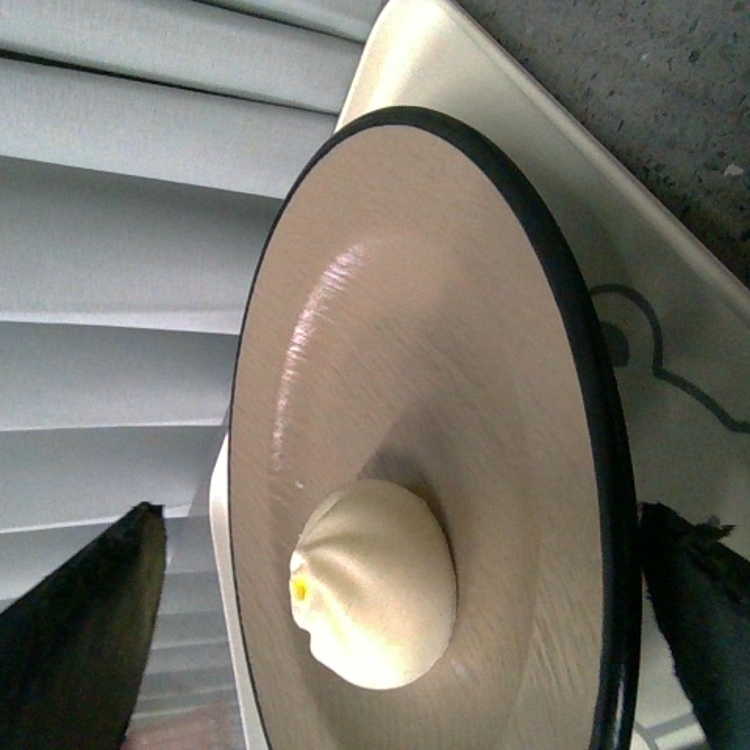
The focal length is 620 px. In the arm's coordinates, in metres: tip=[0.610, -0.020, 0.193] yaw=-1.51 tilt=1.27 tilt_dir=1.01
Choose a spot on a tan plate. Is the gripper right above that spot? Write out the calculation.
Tan plate: at (461, 313)
Where the gripper would land: (703, 506)
Error right in the picture: about -0.049 m
Error up in the picture: about 0.045 m
Picture right, in the arm's axes = (cos(yaw), sin(yaw)) = (cos(-1.51), sin(-1.51)) = (0.061, -0.998)
Picture up, in the arm's axes = (-sin(yaw), cos(yaw)) = (0.998, 0.061)
Move = error right * picture right + error up * picture up = -0.049 * (0.061, -0.998) + 0.045 * (0.998, 0.061) = (0.042, 0.052) m
Target = tip + move = (0.610, -0.020) + (0.042, 0.052) = (0.652, 0.032) m
Distance to move = sqrt(0.042^2 + 0.052^2) = 0.067 m
Lined up (within 0.02 m)? 0.067 >= 0.02, so no
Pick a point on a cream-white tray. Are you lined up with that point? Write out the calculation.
Cream-white tray: at (711, 377)
Where the gripper would land: (703, 506)
Error right in the picture: about 0.003 m
Error up in the picture: about 0.026 m
Picture right, in the arm's axes = (cos(yaw), sin(yaw)) = (cos(-1.51), sin(-1.51)) = (0.061, -0.998)
Picture up, in the arm's axes = (-sin(yaw), cos(yaw)) = (0.998, 0.061)
Move = error right * picture right + error up * picture up = 0.003 * (0.061, -0.998) + 0.026 * (0.998, 0.061) = (0.026, -0.001) m
Target = tip + move = (0.610, -0.020) + (0.026, -0.001) = (0.636, -0.021) m
Distance to move = sqrt(0.026^2 + (-0.001)^2) = 0.026 m
Lined up (within 0.02 m)? 0.026 >= 0.02, so no
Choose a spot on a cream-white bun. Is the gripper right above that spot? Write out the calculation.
Cream-white bun: at (375, 583)
Where the gripper would land: (703, 506)
Error right in the picture: about -0.058 m
Error up in the picture: about -0.026 m
Picture right, in the arm's axes = (cos(yaw), sin(yaw)) = (cos(-1.51), sin(-1.51)) = (0.061, -0.998)
Picture up, in the arm's axes = (-sin(yaw), cos(yaw)) = (0.998, 0.061)
Move = error right * picture right + error up * picture up = -0.058 * (0.061, -0.998) + (-0.026) * (0.998, 0.061) = (-0.029, 0.056) m
Target = tip + move = (0.610, -0.020) + (-0.029, 0.056) = (0.581, 0.036) m
Distance to move = sqrt((-0.029)^2 + 0.056^2) = 0.063 m
Lined up (within 0.02 m)? 0.063 >= 0.02, so no
